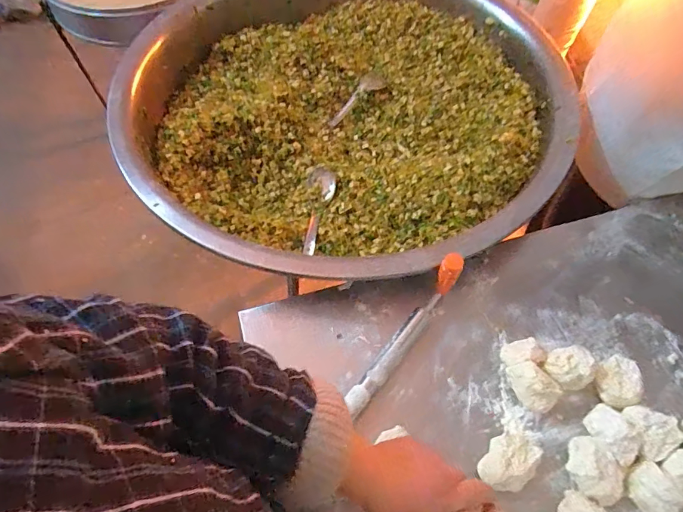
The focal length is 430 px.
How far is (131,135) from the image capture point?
66.3cm

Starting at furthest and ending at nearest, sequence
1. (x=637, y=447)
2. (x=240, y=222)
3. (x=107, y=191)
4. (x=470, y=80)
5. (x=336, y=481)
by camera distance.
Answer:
(x=107, y=191) > (x=470, y=80) > (x=240, y=222) > (x=637, y=447) > (x=336, y=481)

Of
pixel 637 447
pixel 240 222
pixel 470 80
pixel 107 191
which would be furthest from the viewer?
pixel 107 191

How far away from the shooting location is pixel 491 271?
0.59m

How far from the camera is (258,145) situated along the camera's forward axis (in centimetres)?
74.3

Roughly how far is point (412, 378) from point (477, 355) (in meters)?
0.09

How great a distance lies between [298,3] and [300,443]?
0.88 metres

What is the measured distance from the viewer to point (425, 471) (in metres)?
0.39

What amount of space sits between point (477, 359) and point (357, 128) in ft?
1.53

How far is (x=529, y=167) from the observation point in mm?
651

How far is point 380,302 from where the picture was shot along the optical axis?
57.1 centimetres

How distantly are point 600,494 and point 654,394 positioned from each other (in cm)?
15.3

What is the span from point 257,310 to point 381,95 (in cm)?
49.3

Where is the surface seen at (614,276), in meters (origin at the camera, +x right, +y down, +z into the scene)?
(0.377, 0.028, 0.598)

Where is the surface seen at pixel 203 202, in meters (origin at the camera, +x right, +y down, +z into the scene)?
(-0.211, -0.082, 0.665)

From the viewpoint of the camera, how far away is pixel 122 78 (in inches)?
28.40

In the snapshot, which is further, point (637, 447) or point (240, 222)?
point (240, 222)

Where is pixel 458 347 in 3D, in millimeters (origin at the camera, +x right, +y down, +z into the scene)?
(147, 114, 542)

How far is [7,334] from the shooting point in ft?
0.53

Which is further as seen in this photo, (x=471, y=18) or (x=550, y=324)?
(x=471, y=18)

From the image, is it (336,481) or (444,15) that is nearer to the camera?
(336,481)

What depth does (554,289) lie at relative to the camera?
58.7 centimetres

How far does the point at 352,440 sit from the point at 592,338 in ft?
1.23
